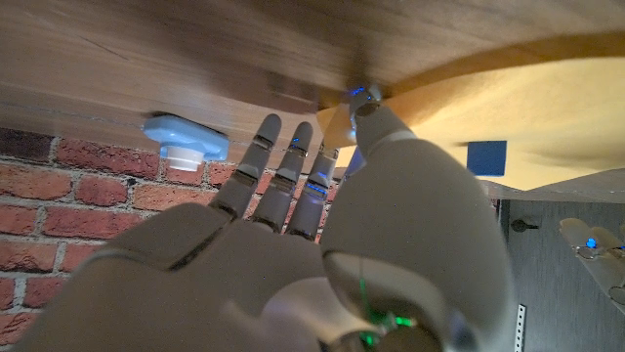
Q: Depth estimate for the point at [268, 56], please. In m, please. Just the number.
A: 0.082
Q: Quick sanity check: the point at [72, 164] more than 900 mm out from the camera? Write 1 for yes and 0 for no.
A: 0
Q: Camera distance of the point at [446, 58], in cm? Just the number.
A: 7.3
